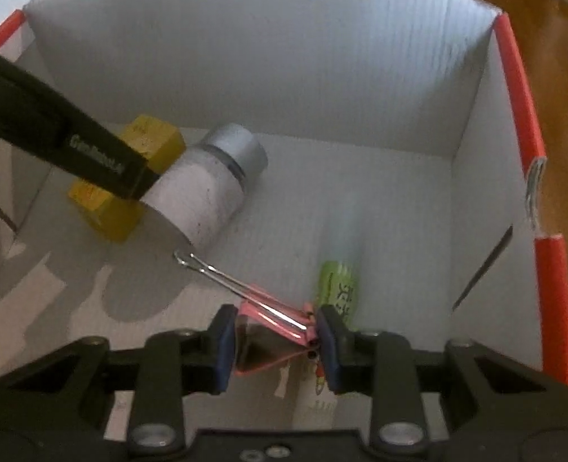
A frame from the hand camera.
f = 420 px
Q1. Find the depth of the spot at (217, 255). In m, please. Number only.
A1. 0.22

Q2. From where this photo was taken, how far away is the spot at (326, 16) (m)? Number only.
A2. 0.19

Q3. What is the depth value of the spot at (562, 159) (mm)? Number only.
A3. 1172

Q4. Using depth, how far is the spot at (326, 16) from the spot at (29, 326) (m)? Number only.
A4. 0.23

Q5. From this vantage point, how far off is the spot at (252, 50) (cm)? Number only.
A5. 21

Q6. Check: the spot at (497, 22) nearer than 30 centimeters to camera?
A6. yes

